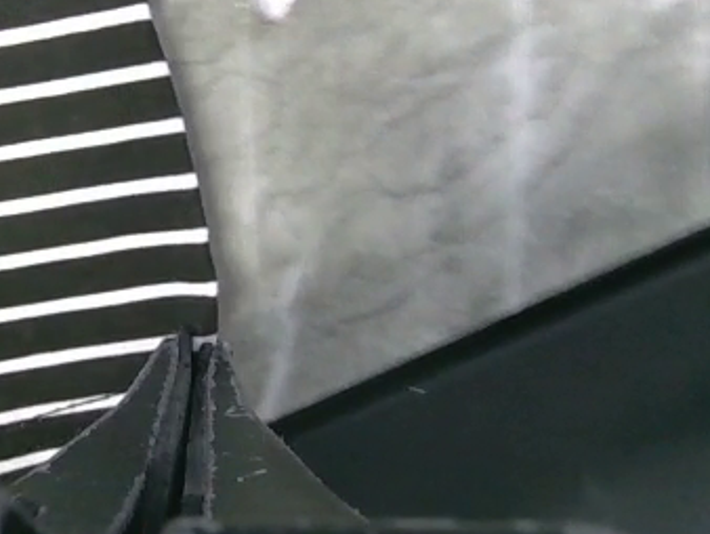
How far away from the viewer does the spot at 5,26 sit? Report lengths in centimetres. It's about 13.5 cm away.
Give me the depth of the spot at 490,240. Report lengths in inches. Looks like 6.4 in.
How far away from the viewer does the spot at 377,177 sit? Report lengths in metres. That's 0.155 m.
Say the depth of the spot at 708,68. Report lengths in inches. I'd estimate 6.5 in.
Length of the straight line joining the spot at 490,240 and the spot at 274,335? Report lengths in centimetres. ~4.5 cm
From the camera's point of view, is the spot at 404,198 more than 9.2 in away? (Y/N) N
